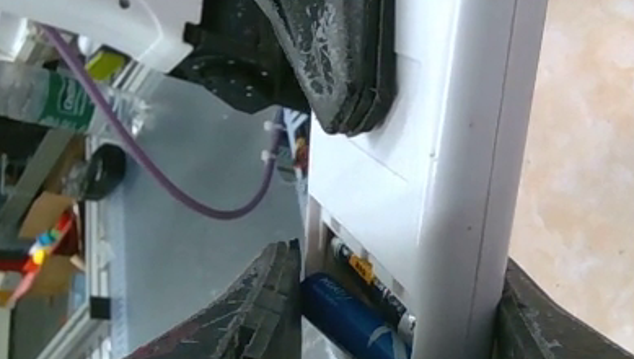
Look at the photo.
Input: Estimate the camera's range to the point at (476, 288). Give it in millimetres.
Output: Around 105 millimetres.
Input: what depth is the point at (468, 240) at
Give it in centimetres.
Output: Its depth is about 10.3 centimetres.
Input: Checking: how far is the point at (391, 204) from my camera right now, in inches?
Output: It's 4.4 inches away.
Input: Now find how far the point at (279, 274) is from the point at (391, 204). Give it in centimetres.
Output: approx 2.5 centimetres
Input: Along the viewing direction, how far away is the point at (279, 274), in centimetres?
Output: The point at (279, 274) sits about 12.3 centimetres away.
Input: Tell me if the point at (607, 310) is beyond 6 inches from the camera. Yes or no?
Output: Yes
